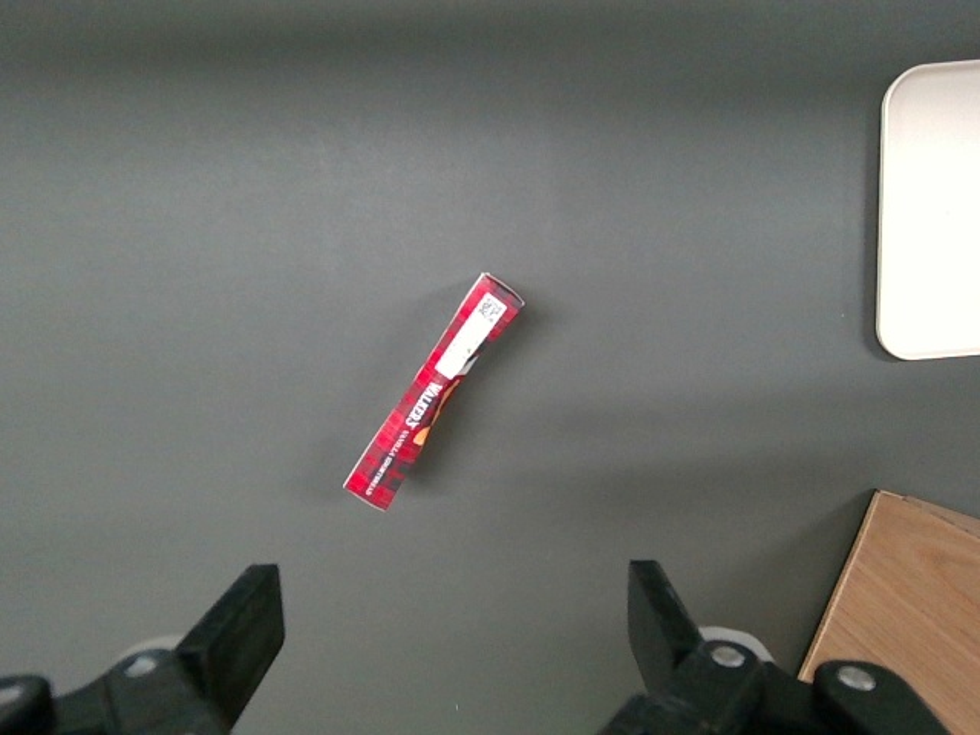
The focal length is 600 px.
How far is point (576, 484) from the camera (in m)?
0.582
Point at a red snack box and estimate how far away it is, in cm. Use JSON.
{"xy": [432, 392], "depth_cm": 49.2}
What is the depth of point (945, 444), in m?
0.586
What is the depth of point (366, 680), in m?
0.610
